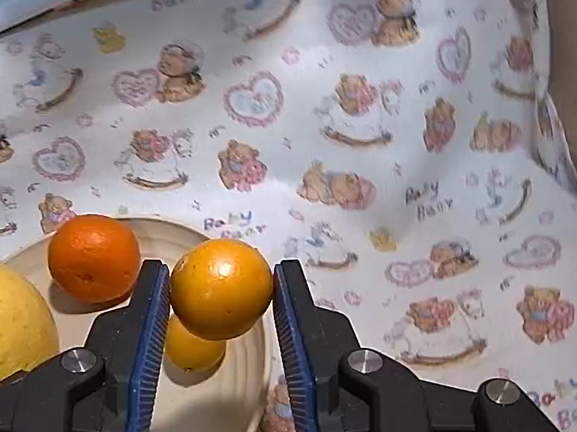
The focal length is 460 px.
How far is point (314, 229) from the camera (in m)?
0.263
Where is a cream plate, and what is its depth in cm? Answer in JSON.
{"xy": [202, 431], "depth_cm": 16.6}
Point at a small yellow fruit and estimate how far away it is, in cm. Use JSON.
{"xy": [222, 283], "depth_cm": 11.0}
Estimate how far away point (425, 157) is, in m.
0.258
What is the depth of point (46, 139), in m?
0.278
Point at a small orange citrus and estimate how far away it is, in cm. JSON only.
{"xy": [93, 256], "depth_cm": 22.0}
